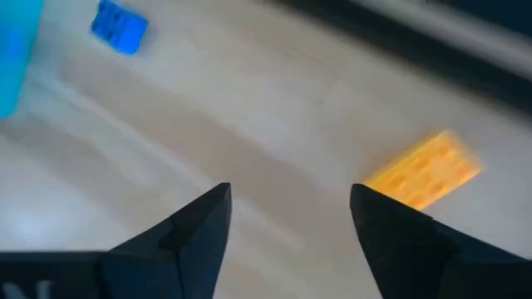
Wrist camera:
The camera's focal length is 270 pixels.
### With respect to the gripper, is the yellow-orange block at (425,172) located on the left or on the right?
Right

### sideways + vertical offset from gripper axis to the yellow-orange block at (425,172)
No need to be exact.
Right by 10 centimeters and down by 2 centimeters

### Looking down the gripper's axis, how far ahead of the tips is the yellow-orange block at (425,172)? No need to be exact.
6 centimeters

